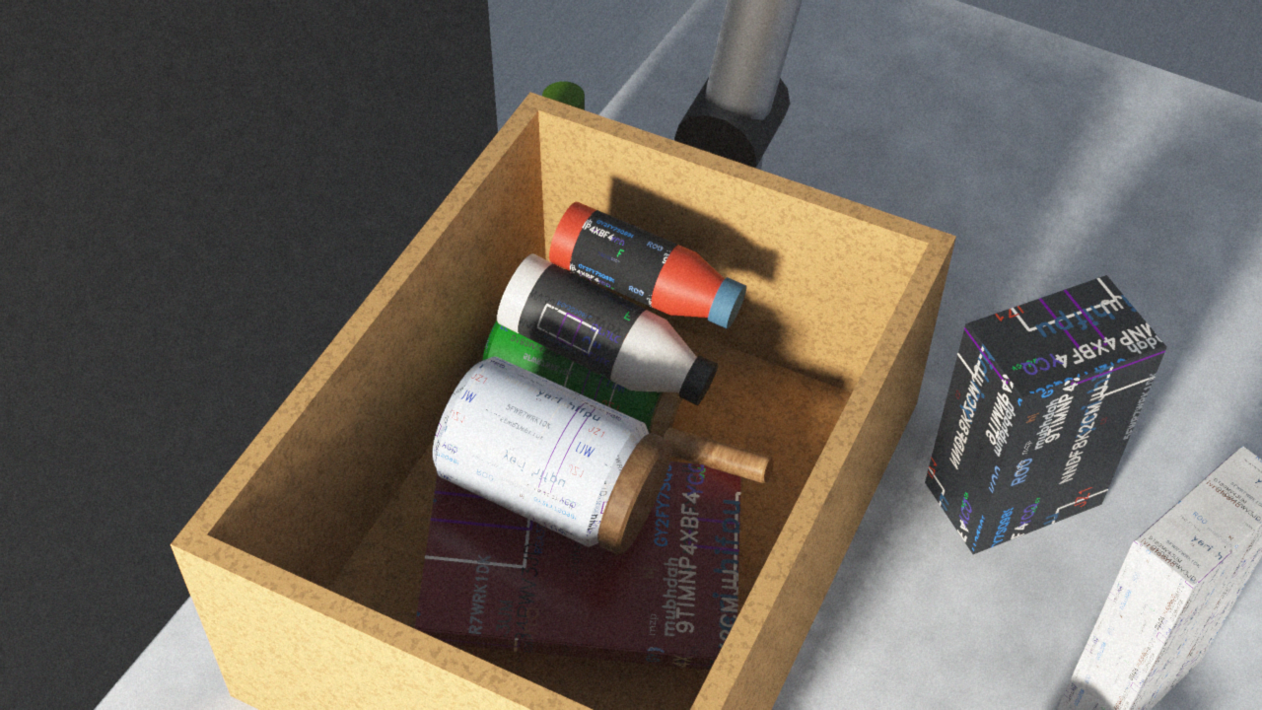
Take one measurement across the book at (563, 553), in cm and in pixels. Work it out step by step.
Actual size ≈ 18.8 cm
Opposite edges: (428, 540), (737, 570)
Size in pixels = sqrt((737 - 428)^2 + (570 - 540)^2) = 310 px
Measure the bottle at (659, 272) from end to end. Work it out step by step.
Actual size ≈ 12.7 cm
Opposite edges: (556, 229), (740, 307)
Size in pixels = sqrt((740 - 556)^2 + (307 - 229)^2) = 200 px
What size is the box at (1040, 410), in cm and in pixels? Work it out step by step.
Actual size ≈ 15.9 cm
Opposite edges: (932, 453), (1158, 365)
Size in pixels = sqrt((1158 - 932)^2 + (453 - 365)^2) = 243 px
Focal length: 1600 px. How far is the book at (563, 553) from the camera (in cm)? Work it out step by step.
Depth = focal length * actual size / size in pixels = 1600 * 18.8 / 310 = 97.0 cm
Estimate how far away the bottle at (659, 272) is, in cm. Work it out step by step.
Depth = focal length * actual size / size in pixels = 1600 * 12.7 / 200 = 101.6 cm
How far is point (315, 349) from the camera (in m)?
1.694
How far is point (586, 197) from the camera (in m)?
1.107
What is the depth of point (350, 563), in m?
1.036
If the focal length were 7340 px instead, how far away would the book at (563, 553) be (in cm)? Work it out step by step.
Depth = focal length * actual size / size in pixels = 7340 * 18.8 / 310 = 445.1 cm
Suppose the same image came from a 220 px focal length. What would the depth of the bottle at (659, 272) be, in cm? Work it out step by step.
Depth = focal length * actual size / size in pixels = 220 * 12.7 / 200 = 14.0 cm
